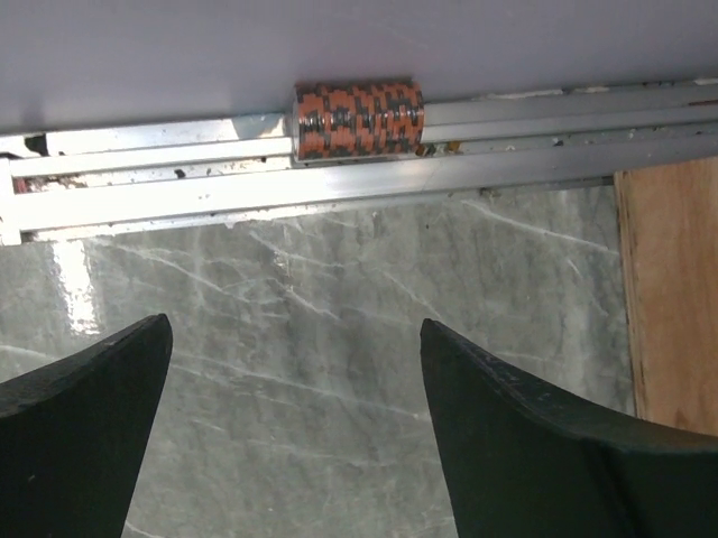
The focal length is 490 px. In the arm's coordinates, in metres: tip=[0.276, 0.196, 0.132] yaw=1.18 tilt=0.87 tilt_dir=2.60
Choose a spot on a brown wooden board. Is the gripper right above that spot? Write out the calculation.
Brown wooden board: at (701, 207)
Where the gripper would land: (262, 296)
Offset right in the picture: about 0.261 m
Offset up in the picture: about 0.056 m
Picture right, in the arm's axes = (cos(yaw), sin(yaw)) = (cos(1.18), sin(1.18)) = (0.381, 0.925)
Picture up, in the arm's axes = (-sin(yaw), cos(yaw)) = (-0.925, 0.381)
Move = offset right * picture right + offset up * picture up = 0.261 * (0.381, 0.925) + 0.056 * (-0.925, 0.381) = (0.048, 0.263) m
New position = tip + move = (0.276, 0.196) + (0.048, 0.263) = (0.324, 0.459) m
Length of the move = sqrt(0.048^2 + 0.263^2) = 0.267 m
Lined up (within 0.02 m)? 0.267 >= 0.02, so no
